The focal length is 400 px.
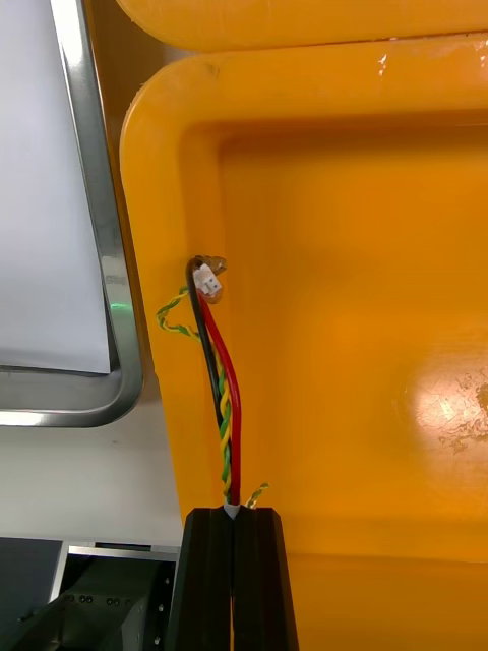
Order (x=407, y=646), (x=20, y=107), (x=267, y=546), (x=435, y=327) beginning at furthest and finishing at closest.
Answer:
(x=407, y=646) > (x=435, y=327) > (x=20, y=107) > (x=267, y=546)

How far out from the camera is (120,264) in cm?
16.4

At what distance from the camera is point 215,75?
0.098 m

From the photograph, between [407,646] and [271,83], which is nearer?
[271,83]

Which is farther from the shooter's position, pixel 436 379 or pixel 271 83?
pixel 436 379

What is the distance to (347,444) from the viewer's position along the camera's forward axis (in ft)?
0.758

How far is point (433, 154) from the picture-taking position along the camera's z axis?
0.161m

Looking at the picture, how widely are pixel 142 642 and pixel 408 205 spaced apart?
0.575 metres

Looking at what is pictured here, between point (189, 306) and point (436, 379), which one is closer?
point (189, 306)

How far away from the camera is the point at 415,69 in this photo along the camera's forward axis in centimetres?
9.5

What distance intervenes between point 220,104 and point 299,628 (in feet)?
0.923

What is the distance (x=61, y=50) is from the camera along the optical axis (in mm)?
135

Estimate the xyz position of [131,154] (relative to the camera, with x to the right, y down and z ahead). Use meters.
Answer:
(-0.028, -0.046, 0.108)

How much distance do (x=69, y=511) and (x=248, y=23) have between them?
0.304 meters

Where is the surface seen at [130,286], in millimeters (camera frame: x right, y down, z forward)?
(-44, -16, 168)

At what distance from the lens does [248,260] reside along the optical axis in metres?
0.187

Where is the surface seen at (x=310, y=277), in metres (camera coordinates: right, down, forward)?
(0.035, -0.022, 0.188)

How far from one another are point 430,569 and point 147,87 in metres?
0.318

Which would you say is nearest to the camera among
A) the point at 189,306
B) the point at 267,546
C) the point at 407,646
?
the point at 267,546

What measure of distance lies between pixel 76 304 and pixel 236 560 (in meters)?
0.154

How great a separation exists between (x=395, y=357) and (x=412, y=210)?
74 mm

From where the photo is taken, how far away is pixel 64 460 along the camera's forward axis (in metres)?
0.260

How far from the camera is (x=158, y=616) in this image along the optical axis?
1.723ft
